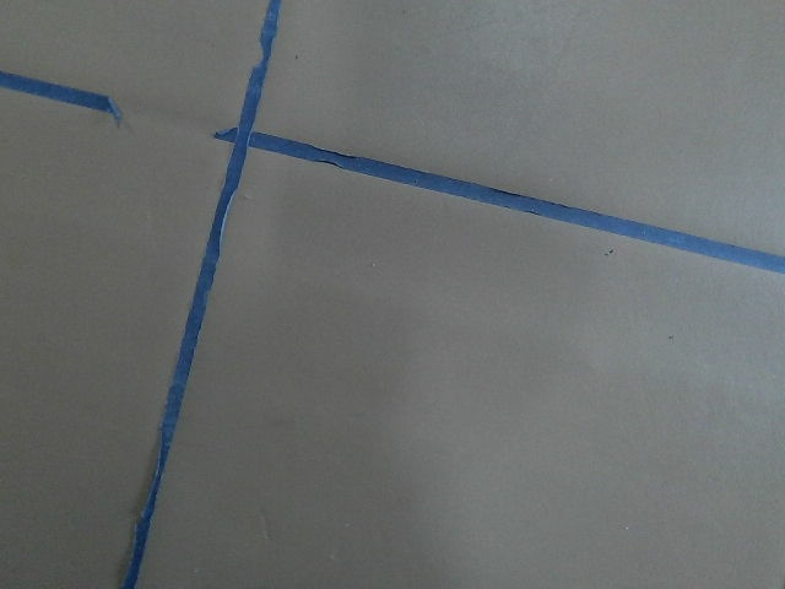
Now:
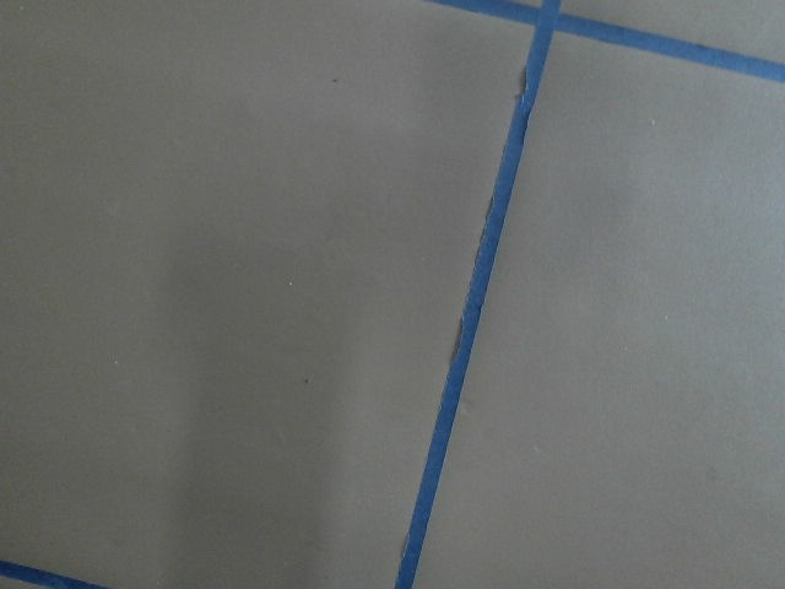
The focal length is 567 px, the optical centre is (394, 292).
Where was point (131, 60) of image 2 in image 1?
[476, 315]
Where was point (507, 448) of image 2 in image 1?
out of view
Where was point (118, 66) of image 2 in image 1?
[463, 320]
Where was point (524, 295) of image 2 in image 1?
out of view
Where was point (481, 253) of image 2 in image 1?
out of view
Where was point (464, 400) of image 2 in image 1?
out of view
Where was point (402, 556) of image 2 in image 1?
out of view
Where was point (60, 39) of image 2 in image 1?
[409, 294]
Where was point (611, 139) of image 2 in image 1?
out of view
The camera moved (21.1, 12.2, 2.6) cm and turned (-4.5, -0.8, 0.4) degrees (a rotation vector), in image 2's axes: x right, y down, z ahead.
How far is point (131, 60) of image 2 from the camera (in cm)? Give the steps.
Match in image 1: (476, 315)
Lens distortion: small
With the camera's turn undone = (476, 315) rotated by (4.5, 0.8, -0.4) degrees = (484, 270)
Shift in x = 484 - 131 = 353 px
Pixels from centre = 484 - 394 = 90 px
Depth = (focal length * move right - pixels from centre * move ahead) / shift = (567 * 21.1 - 90 * 2.6) / 353 = (11963.7 - 234) / 353 = 11729.7 / 353 = 33.2 cm
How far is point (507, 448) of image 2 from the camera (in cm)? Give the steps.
Match in image 1: out of view, so can't triangulate
Depth ~ 33.8 cm
